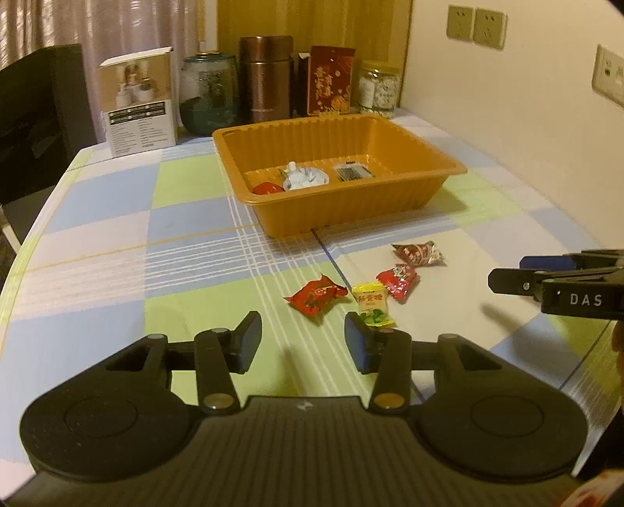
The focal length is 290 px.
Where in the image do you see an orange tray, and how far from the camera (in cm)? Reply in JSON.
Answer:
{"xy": [441, 174], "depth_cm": 28.8}

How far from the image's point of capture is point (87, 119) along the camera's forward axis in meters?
0.642

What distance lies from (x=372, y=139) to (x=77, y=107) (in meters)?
0.783

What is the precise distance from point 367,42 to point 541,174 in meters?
0.513

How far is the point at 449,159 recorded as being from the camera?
32.3 cm

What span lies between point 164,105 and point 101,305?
14.65 inches

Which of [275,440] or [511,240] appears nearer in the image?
[275,440]

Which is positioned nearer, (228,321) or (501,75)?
(228,321)

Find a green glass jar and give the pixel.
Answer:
(209, 96)

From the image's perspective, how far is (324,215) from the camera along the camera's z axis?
29.1 cm

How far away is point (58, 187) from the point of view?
1.207 ft

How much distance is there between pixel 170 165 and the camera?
0.416m

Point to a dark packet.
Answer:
[352, 172]

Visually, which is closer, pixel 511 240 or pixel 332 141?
pixel 511 240

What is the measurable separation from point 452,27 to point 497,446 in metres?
0.768

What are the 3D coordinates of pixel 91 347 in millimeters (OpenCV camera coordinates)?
(-171, 81, 179)

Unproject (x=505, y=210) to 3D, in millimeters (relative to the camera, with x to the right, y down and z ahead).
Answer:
(303, -54, 361)

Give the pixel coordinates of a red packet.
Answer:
[268,188]

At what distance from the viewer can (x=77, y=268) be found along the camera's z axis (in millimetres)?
240

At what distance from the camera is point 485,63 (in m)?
0.443

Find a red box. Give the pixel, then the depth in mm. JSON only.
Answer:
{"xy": [330, 80], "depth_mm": 544}

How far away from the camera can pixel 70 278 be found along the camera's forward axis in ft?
0.754

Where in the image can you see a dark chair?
(35, 117)
